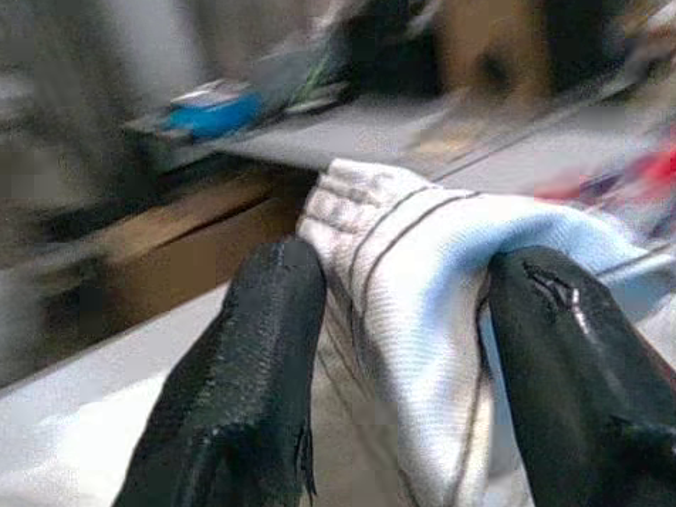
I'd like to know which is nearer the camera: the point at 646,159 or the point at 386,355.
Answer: Between the point at 386,355 and the point at 646,159, the nearer to the camera turns out to be the point at 386,355.
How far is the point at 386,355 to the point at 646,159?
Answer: The direct distance between the point at 386,355 and the point at 646,159 works out to 47.7 cm.
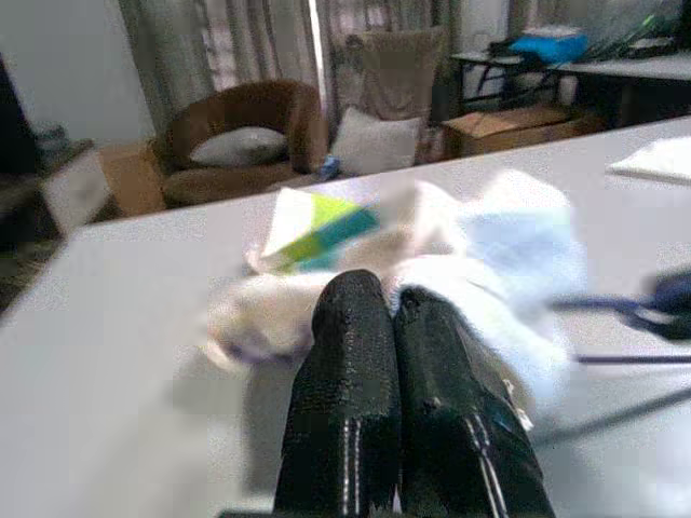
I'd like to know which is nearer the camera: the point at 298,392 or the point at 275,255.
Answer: Between the point at 275,255 and the point at 298,392, the nearer to the camera turns out to be the point at 298,392.
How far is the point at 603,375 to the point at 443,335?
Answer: The direct distance between the point at 603,375 and the point at 443,335 works out to 25.1 cm.
